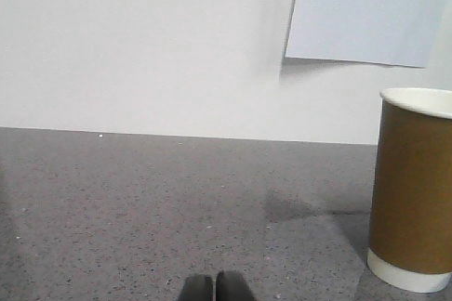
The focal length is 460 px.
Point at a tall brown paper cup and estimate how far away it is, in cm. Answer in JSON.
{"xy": [437, 184], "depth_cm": 29.0}
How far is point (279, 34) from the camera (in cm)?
60.4
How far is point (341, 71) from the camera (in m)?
0.622
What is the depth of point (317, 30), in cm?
59.4
